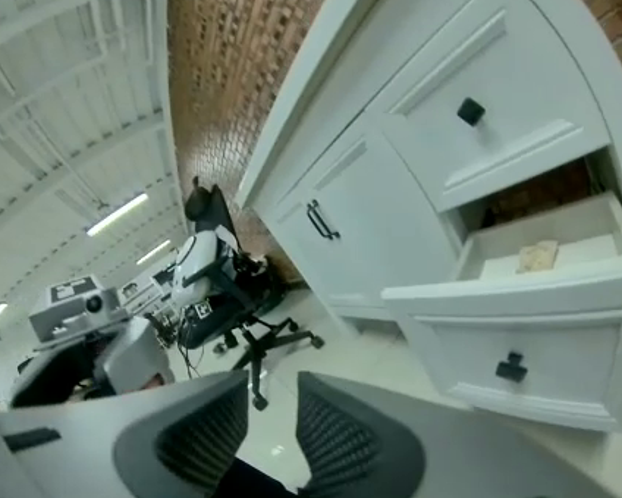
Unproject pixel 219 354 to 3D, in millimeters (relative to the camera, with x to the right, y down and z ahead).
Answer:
(-753, 899, 1659)

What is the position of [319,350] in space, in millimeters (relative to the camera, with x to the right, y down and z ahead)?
(46, 469, 985)

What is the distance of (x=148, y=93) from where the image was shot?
1562 millimetres

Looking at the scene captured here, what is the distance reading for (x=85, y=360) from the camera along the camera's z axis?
0.373ft

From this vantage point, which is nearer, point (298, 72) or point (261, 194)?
point (298, 72)

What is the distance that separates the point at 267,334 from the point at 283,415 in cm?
44.8

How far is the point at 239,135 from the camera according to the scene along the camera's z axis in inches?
50.84

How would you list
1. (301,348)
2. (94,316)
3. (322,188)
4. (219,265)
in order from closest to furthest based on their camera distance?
1. (94,316)
2. (322,188)
3. (219,265)
4. (301,348)

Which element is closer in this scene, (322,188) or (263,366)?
(322,188)

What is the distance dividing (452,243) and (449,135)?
18.4 centimetres

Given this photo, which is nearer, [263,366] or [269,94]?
[269,94]

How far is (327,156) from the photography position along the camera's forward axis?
0.466 m

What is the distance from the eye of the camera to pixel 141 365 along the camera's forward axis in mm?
105

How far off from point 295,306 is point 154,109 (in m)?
2.461

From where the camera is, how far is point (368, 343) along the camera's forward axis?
32.67 inches

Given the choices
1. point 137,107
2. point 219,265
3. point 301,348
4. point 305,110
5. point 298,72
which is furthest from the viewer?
point 137,107

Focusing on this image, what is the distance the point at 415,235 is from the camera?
1.401 ft

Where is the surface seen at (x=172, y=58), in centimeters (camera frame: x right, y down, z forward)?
(-101.2, -151.5, 121.3)

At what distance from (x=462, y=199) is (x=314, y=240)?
0.437m

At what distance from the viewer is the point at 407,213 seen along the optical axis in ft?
1.360

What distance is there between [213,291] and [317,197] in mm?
618

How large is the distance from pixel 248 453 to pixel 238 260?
30.97 inches

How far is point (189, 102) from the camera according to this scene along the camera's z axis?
1432 millimetres
